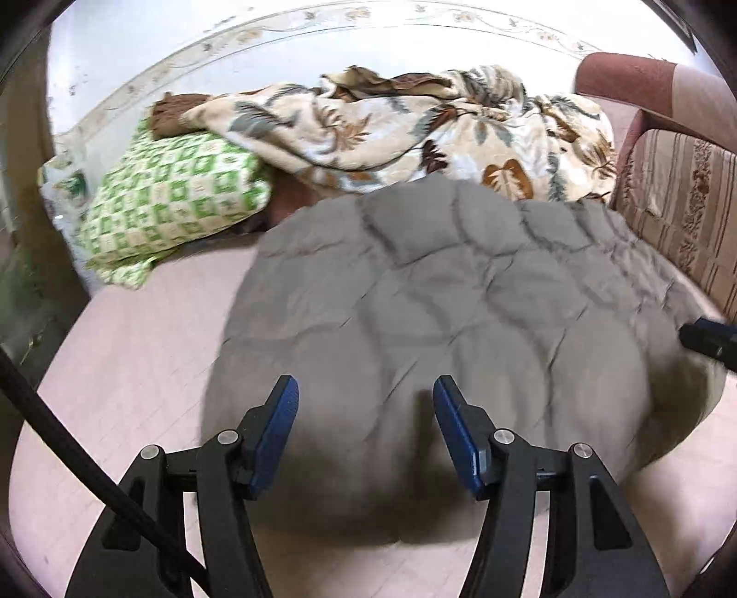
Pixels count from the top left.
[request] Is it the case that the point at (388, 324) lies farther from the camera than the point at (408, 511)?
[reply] yes
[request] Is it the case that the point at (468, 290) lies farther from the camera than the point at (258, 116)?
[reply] no
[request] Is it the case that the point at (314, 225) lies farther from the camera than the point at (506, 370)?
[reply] yes
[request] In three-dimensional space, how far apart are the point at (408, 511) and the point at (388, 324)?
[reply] 0.113m
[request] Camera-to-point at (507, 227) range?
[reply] 0.240m
